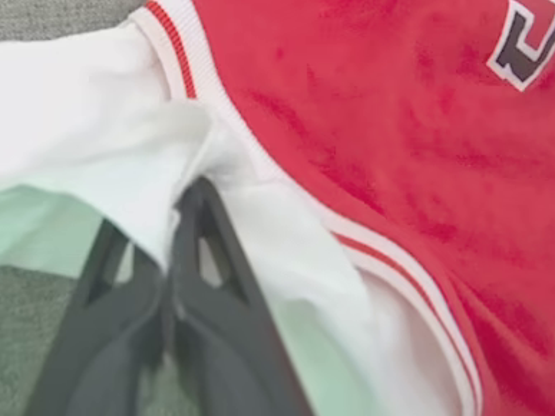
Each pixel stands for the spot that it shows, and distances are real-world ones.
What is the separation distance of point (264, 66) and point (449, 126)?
0.167 feet

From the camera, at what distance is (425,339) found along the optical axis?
15.2cm

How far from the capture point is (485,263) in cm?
18.4

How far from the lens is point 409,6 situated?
191 millimetres

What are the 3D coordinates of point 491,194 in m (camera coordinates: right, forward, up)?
(0.053, 0.190, 0.004)

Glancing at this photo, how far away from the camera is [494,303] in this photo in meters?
0.180

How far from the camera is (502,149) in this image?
193 mm

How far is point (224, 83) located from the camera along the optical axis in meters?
0.165

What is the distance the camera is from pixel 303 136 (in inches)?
6.88

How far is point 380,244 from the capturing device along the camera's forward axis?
0.154 m

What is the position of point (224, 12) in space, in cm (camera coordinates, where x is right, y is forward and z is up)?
(-1.3, 17.3, 4.9)

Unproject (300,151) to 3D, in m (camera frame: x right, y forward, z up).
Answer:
(0.005, 0.174, 0.014)

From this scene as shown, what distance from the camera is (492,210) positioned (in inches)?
7.42
